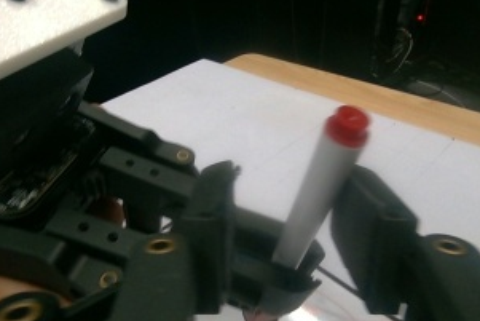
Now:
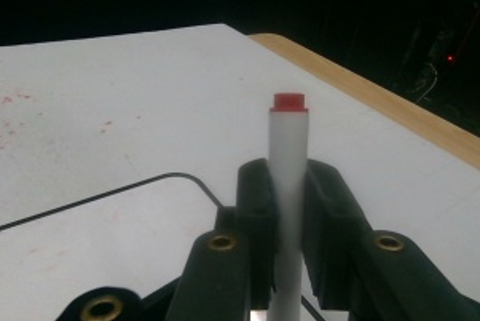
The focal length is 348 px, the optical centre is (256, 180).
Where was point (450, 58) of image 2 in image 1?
[420, 17]
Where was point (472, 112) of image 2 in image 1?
[455, 63]
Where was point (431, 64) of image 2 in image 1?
[403, 28]
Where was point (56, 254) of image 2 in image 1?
hidden
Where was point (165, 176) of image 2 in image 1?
hidden
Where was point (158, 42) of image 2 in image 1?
[153, 93]
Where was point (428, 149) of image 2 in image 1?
[398, 128]
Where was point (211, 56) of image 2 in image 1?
[200, 94]
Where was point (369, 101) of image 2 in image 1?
[343, 95]
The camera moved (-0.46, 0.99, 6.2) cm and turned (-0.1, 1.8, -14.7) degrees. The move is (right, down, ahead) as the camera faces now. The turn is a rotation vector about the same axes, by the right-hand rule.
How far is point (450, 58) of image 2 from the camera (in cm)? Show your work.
Match in image 1: (420, 17)
Lens distortion: small
With the camera's turn undone = (420, 17) rotated by (0.1, -1.8, 14.7) degrees = (442, 64)
Shift in x = 442 − 450 = -8 px, too small to triangulate
Depth ≈ 170.7 cm
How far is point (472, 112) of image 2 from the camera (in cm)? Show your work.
Match in image 1: (455, 63)
Lens distortion: small
With the camera's turn undone = (455, 63) rotated by (0.1, -1.8, 14.7) degrees = (464, 116)
Shift in x = 464 − 472 = -8 px, too small to triangulate
Depth ≈ 165.6 cm
